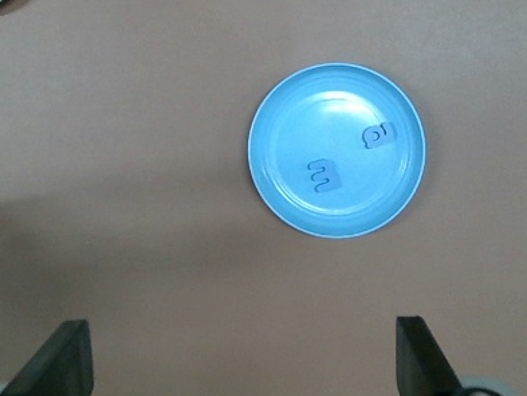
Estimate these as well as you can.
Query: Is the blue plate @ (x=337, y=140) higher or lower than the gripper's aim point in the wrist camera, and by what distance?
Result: Jog 0.5 cm up.
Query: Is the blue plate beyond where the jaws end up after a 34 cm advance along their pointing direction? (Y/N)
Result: Y
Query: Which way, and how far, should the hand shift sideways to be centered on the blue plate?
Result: Probably 8.1 cm to the right.
